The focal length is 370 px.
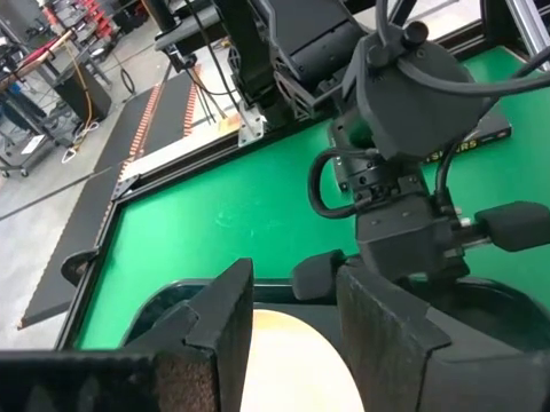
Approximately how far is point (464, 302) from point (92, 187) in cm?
358.6

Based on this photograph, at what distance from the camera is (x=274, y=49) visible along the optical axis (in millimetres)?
306

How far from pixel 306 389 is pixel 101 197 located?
10.510ft

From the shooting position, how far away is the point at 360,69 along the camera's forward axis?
22.4 cm

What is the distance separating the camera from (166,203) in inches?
28.68

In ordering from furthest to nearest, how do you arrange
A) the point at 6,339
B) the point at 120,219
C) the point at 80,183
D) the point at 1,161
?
1. the point at 1,161
2. the point at 80,183
3. the point at 6,339
4. the point at 120,219

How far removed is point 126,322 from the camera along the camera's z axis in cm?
54.1

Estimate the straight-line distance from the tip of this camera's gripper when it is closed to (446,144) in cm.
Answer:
14.8

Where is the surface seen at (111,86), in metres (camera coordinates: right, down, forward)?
(-2.380, -1.743, 5.299)

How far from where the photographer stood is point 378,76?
21.9cm

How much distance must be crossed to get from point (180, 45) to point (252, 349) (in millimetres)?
1003

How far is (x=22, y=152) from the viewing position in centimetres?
499.4

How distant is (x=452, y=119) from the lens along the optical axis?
212 mm

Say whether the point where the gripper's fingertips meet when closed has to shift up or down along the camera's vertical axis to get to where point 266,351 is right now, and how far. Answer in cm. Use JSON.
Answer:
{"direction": "down", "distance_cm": 13.1}

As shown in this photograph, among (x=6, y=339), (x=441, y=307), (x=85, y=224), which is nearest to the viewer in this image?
(x=441, y=307)

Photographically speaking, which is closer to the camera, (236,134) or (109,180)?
(236,134)

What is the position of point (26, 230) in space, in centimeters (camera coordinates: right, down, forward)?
(-233.9, 23.1, 337.6)

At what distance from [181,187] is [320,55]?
0.52 metres

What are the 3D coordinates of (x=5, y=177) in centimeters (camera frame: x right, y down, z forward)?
(-367.9, -38.4, 487.2)

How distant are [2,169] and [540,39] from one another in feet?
19.68

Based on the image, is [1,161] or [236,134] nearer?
[236,134]

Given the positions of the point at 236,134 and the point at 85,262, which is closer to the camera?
the point at 85,262

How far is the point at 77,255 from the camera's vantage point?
2.133 ft

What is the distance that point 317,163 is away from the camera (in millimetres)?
306

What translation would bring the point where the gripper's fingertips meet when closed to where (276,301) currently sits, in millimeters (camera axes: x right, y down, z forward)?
(-4, 93, 328)

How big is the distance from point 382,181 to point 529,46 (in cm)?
47.7

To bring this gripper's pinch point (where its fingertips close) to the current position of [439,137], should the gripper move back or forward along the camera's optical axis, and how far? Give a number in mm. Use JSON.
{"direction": "forward", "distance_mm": 101}
